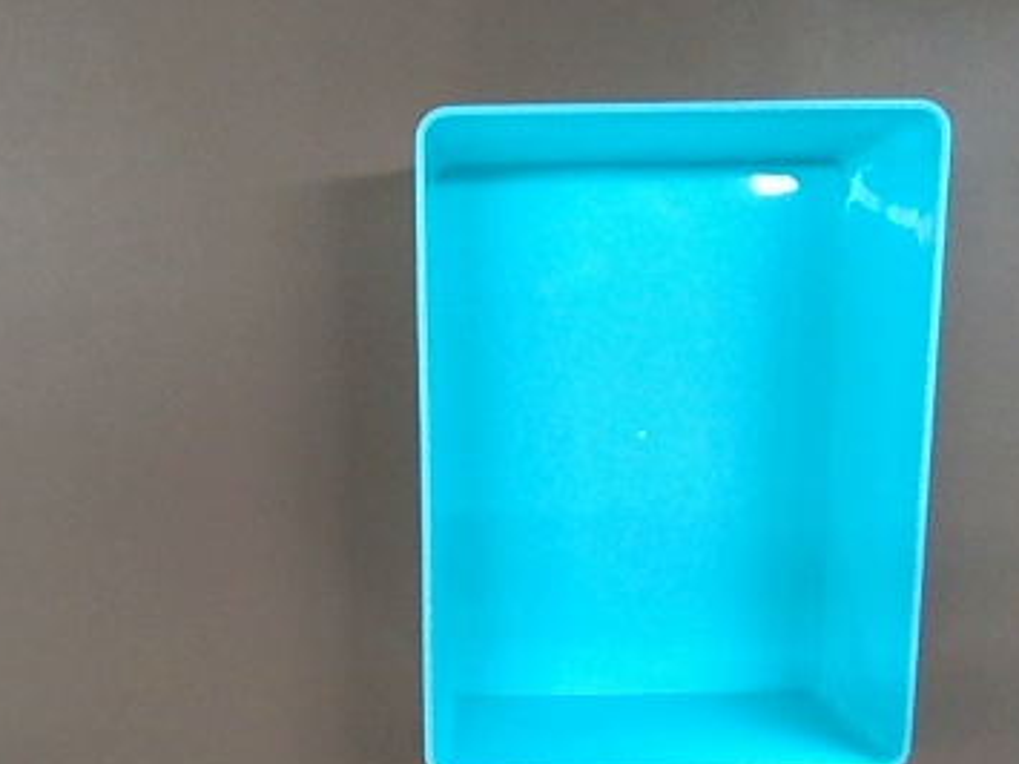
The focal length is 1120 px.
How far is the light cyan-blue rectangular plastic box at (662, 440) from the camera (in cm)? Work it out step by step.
Physical span ~ 25.8 cm
Edges: (422, 443), (927, 438)
Span in pixels = sqrt((927 - 422)**2 + (443 - 438)**2) = 505 px
Distance = focal length * physical span / span in pixels = 1120 * 25.8 / 505 = 57.2 cm
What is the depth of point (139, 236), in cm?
60.3
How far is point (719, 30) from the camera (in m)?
0.583
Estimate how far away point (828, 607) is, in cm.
63.2
